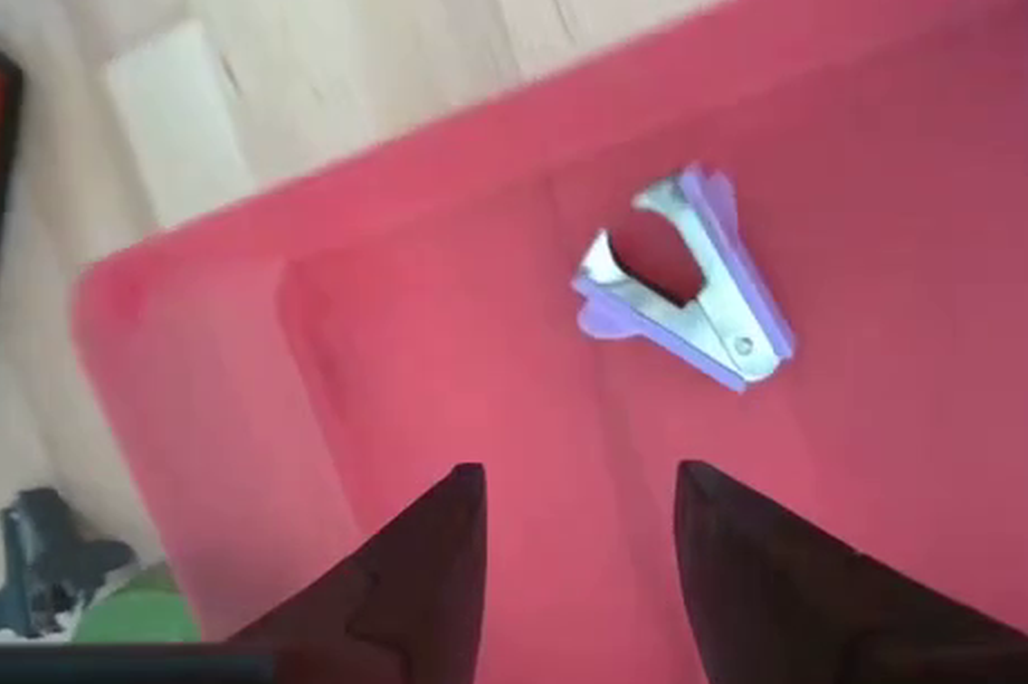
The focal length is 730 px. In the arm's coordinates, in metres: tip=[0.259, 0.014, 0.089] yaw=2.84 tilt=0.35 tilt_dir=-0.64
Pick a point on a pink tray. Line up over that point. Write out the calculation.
Pink tray: pixel (971, 410)
Spot straight below the gripper: (673, 354)
Offset right in the picture ≈ 0.075 m
Offset up in the picture ≈ -0.009 m
Picture right, in the arm's axes = (cos(yaw), sin(yaw)) = (cos(2.84), sin(2.84)) = (-0.955, 0.297)
Picture up, in the arm's axes = (-sin(yaw), cos(yaw)) = (-0.297, -0.955)
Move = offset right × picture right + offset up × picture up = 0.075 × (-0.955, 0.297) + (-0.009) × (-0.297, -0.955) = (-0.069, 0.031) m
New position = tip + move = (0.259, 0.014) + (-0.069, 0.031) = (0.190, 0.045) m
Length of the move = √((-0.069)² + 0.031²) = 0.076 m
Already lined up (within 0.02 m)? 0.076 ≥ 0.02, so no
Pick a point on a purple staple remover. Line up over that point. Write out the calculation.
Purple staple remover: pixel (722, 318)
Spot straight below the gripper: (673, 354)
Offset right in the picture ≈ 0.014 m
Offset up in the picture ≈ 0.014 m
Picture right, in the arm's axes = (cos(yaw), sin(yaw)) = (cos(2.84), sin(2.84)) = (-0.955, 0.297)
Picture up, in the arm's axes = (-sin(yaw), cos(yaw)) = (-0.297, -0.955)
Move = offset right × picture right + offset up × picture up = 0.014 × (-0.955, 0.297) + 0.014 × (-0.297, -0.955) = (-0.018, -0.009) m
New position = tip + move = (0.259, 0.014) + (-0.018, -0.009) = (0.241, 0.005) m
Length of the move = √((-0.018)² + (-0.009)²) = 0.02012 m
Already lined up (within 0.02 m)? 0.02012 ≥ 0.02, so no
